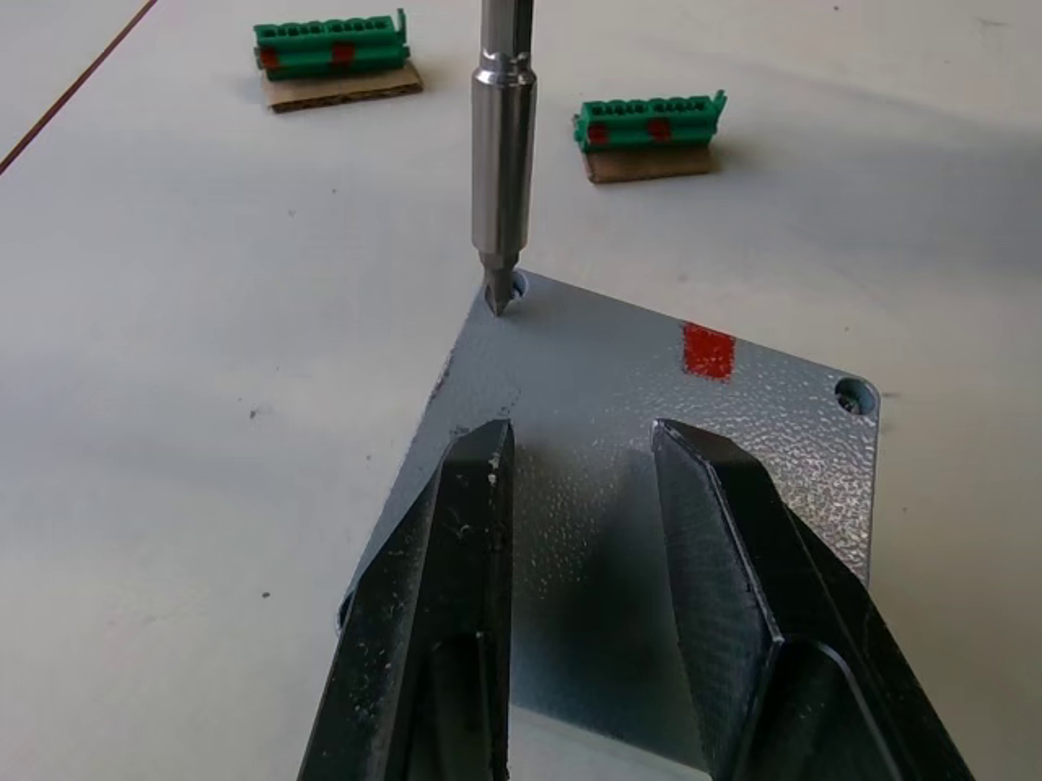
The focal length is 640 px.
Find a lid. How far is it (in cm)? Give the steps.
Pixel: (590, 472)
Edges: (561, 719), (697, 325)
Span in pixels = √((697 - 561)² + (719 - 325)²) = 417 px
Physical span ≈ 6.7 cm
Distance from the camera = focal length · physical span / span in pixels = 640 · 6.7 / 417 = 10.3 cm
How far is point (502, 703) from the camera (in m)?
0.06
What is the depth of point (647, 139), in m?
0.20
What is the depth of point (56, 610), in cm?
13.1
